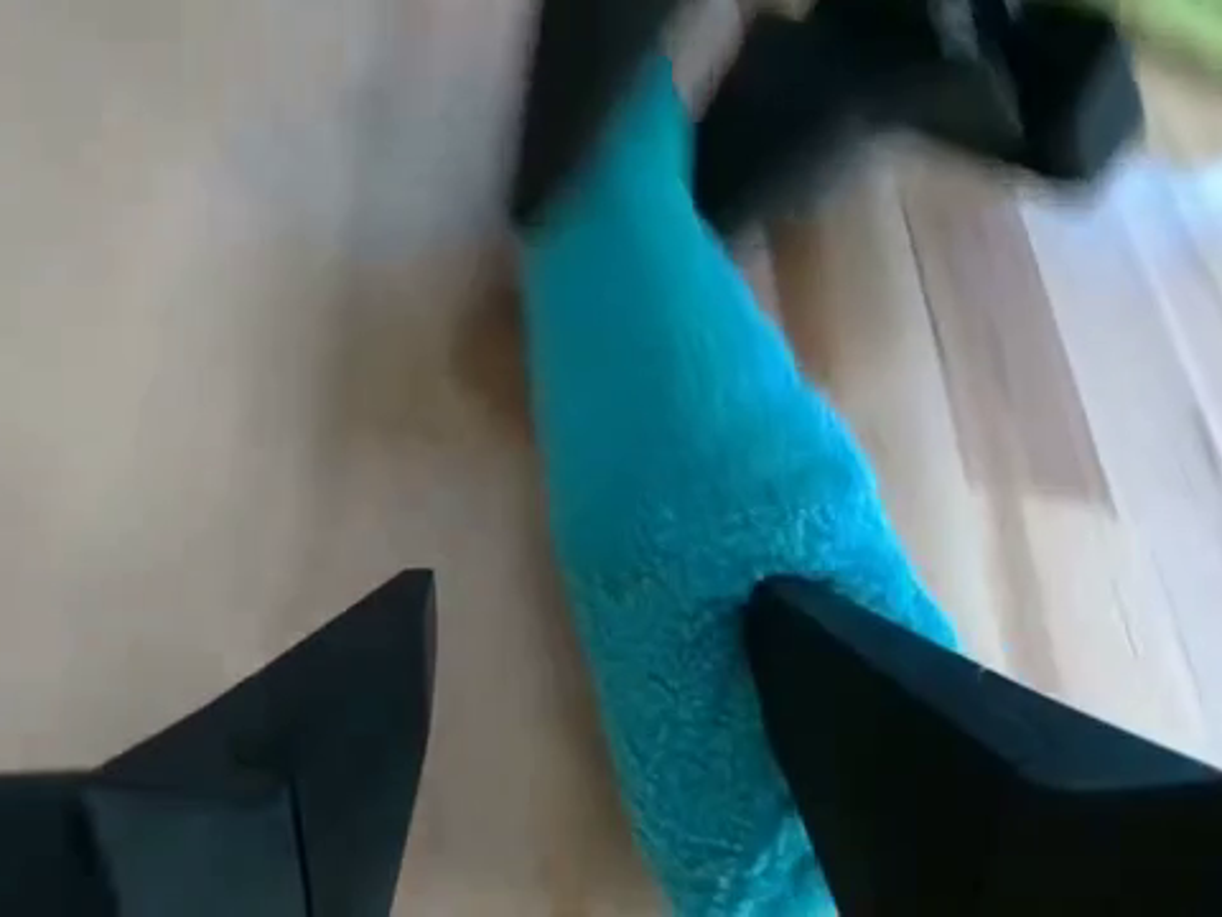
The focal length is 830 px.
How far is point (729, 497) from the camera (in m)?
0.109
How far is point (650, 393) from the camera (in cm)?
11.9
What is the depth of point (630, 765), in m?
0.110
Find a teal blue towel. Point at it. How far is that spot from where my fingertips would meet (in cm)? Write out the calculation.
Where the fingertips would meet: at (597, 602), depth ≈ 10.9 cm
Teal blue towel: at (703, 467), depth ≈ 11.1 cm
Forward = object depth - fingertip depth = 11.1 - 10.9 = 0.2 cm
Right of the fingertips ≈ 1.5 cm
Down from the fingertips ≈ -1.8 cm
Distance = √(forward² + right² + down²) = √(0.2² + 1.5² + (-1.8)²) = 2.4 cm
